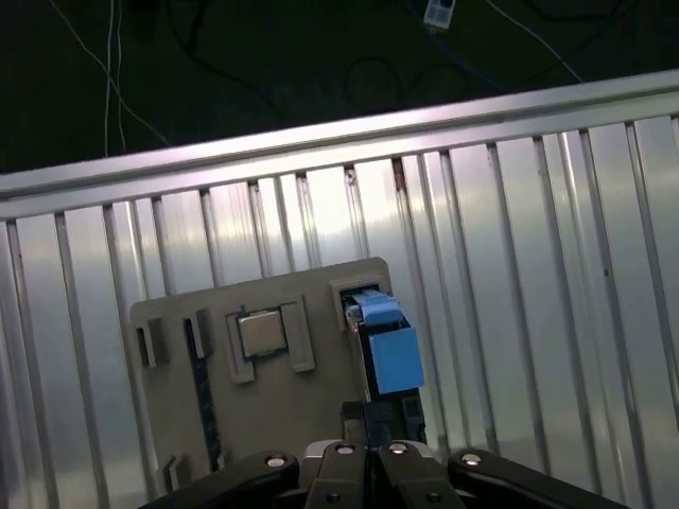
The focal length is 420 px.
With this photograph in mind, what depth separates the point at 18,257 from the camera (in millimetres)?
342

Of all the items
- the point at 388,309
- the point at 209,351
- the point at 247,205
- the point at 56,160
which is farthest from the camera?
the point at 56,160

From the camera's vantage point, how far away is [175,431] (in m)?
0.329

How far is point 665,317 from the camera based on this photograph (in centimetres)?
35.2

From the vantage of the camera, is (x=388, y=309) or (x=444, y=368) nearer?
(x=388, y=309)

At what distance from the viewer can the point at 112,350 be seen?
1.113ft

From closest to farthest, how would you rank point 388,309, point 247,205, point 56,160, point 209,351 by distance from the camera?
1. point 388,309
2. point 209,351
3. point 247,205
4. point 56,160

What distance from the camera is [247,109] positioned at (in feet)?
3.855

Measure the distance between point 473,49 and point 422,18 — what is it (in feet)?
0.558

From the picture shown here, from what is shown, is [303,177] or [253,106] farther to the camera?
[253,106]

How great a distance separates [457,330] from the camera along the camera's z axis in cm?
34.5

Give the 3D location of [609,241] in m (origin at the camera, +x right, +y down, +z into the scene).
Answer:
(0.229, -0.015, 0.350)

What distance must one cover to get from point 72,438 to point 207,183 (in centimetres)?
23.4

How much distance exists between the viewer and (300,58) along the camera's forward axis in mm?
1178

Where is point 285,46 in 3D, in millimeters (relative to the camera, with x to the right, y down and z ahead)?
(-143, -599, 1176)

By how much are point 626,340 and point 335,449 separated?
0.336 m

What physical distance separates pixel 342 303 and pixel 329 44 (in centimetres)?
106.7

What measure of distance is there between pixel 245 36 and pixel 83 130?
52.7 cm

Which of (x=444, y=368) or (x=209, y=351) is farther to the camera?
(x=444, y=368)

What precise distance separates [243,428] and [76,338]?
155 millimetres

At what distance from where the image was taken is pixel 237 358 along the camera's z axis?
32.4cm

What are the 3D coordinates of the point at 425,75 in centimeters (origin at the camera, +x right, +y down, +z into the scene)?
(25.4, -52.3, 119.3)

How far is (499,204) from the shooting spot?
35.1cm
